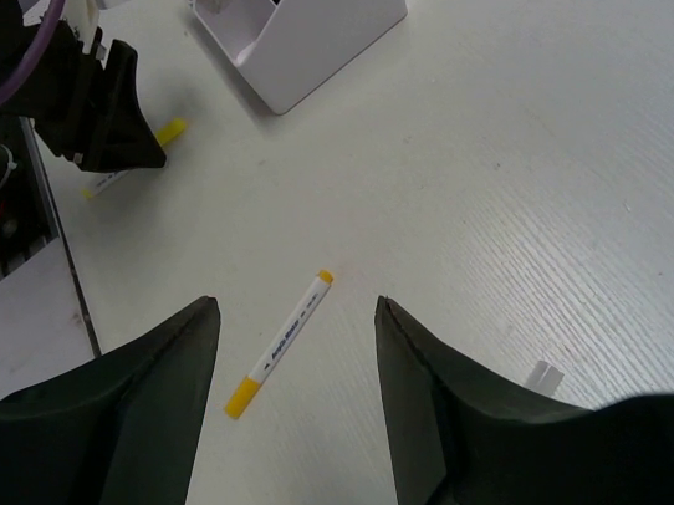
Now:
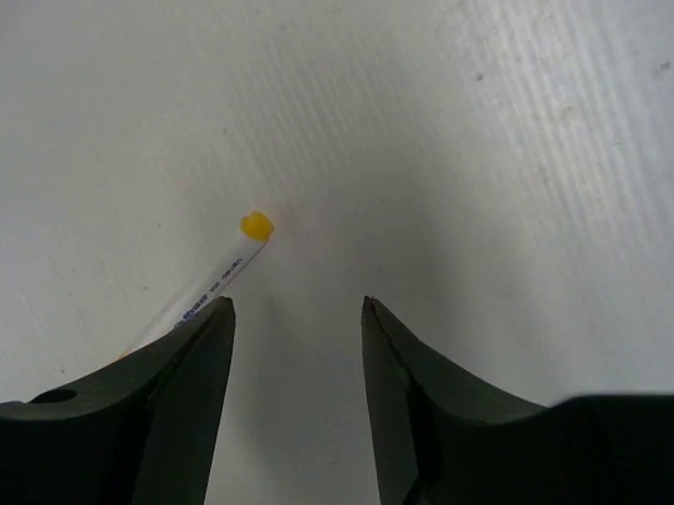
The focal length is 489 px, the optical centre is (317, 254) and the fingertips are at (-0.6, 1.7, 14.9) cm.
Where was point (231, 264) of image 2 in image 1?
[312, 297]
